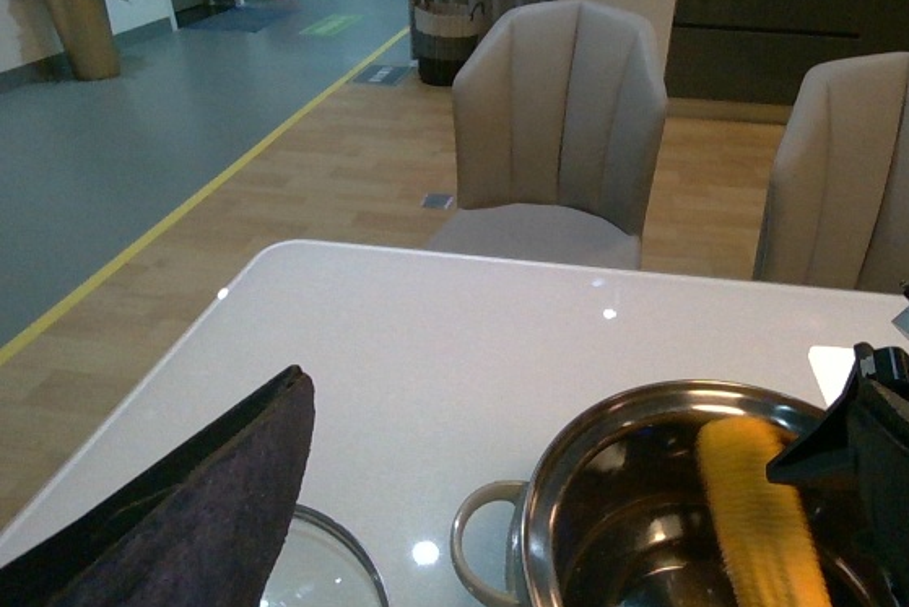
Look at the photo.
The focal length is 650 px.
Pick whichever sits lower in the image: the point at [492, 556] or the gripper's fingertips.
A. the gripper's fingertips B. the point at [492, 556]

B

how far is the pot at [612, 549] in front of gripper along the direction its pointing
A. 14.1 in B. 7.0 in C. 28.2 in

B

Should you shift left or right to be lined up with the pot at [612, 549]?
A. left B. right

B

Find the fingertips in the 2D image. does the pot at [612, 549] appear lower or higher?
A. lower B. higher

A

